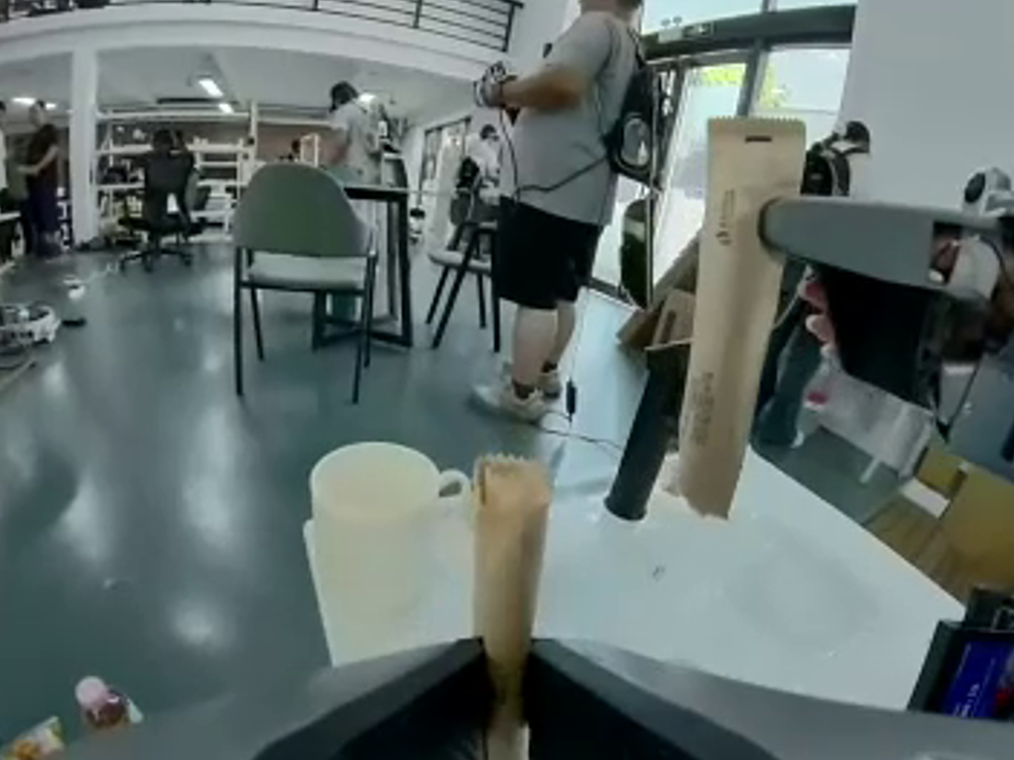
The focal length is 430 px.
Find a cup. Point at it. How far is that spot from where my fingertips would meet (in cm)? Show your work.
Where the fingertips would meet: pixel (531, 624), depth ≈ 11.0 cm
Cup: pixel (379, 498), depth ≈ 26.7 cm
Forward = object depth - fingertip depth = 26.7 - 11.0 = 15.7 cm
Right of the fingertips ≈ -8.5 cm
Down from the fingertips ≈ -0.6 cm
Distance = √(forward² + right² + down²) = √(15.7² + (-8.5)² + (-0.6)²) = 17.9 cm
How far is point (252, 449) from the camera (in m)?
1.214
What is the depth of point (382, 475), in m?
0.287
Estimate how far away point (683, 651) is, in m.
0.316
